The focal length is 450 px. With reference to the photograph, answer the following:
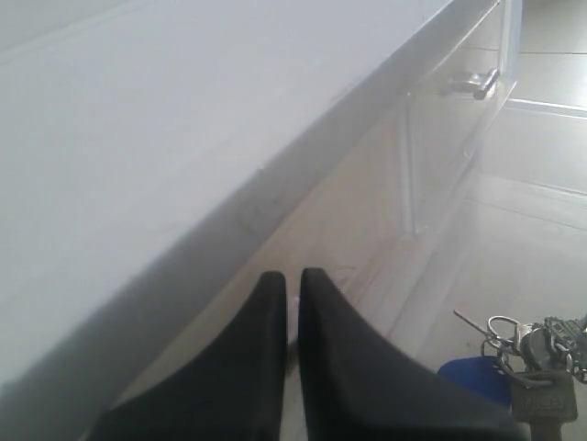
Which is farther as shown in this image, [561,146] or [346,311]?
[561,146]

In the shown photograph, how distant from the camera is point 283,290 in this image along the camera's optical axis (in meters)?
0.103

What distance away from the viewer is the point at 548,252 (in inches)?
14.66

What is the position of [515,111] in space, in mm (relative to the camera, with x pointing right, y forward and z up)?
(274, 559, 108)

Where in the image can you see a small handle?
[474,84]

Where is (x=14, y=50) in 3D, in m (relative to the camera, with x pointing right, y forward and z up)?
(-0.173, 0.285, 0.094)

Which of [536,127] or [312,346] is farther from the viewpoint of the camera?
[536,127]

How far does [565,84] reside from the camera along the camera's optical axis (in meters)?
0.589

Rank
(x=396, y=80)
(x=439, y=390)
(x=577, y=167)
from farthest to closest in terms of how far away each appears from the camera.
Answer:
(x=577, y=167) → (x=396, y=80) → (x=439, y=390)

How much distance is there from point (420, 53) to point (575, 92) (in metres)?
0.514

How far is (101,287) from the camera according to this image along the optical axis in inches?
3.75

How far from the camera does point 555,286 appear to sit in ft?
1.143

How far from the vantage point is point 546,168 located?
1.491ft

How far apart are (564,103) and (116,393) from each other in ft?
1.982

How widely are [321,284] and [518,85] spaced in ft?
2.005

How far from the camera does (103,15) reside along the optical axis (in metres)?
0.320

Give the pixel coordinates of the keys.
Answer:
(537, 354)

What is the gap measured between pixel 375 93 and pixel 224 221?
71 mm

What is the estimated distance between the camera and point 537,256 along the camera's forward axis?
373 mm
